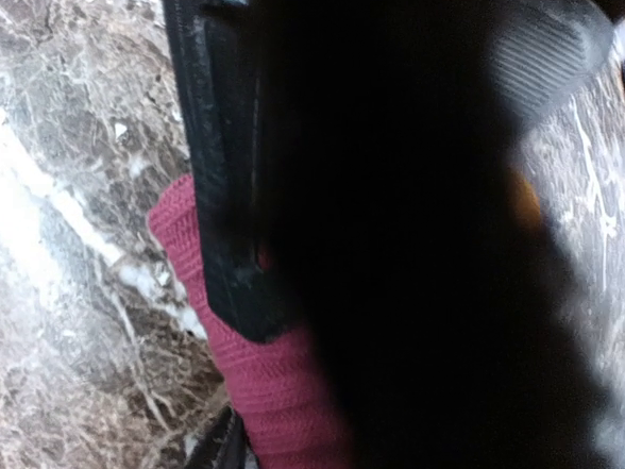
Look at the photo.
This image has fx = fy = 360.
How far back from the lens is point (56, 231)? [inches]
2.9 inches
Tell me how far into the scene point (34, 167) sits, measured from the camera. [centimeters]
6.9 centimeters
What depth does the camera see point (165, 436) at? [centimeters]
8.8 centimeters
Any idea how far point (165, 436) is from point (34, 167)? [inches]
3.2 inches
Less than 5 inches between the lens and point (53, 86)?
yes
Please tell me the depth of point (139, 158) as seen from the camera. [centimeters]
8.0 centimeters
